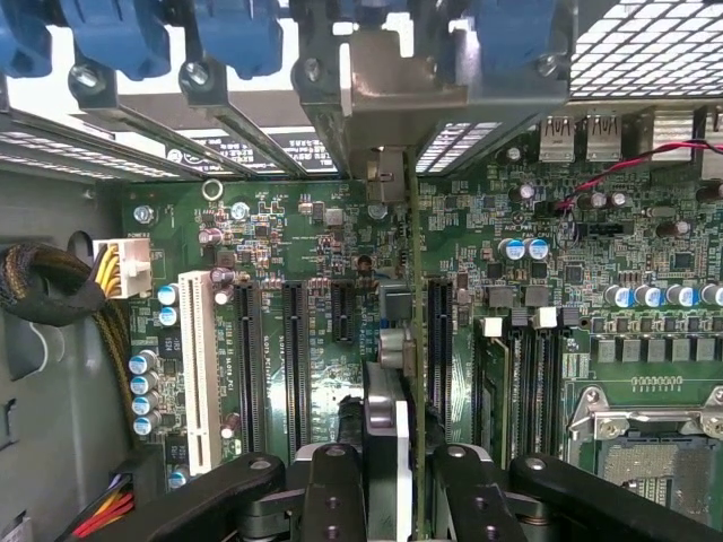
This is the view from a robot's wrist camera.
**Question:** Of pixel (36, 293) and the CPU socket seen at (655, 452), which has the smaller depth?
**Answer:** pixel (36, 293)

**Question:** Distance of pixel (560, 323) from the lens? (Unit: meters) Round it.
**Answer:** 0.17

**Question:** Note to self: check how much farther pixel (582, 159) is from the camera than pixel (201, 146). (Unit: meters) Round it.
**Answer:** 0.05

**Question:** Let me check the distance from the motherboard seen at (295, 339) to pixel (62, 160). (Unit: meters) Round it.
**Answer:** 0.11

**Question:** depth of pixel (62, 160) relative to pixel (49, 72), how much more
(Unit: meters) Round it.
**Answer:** 0.05

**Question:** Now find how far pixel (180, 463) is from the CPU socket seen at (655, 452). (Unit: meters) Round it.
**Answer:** 0.21

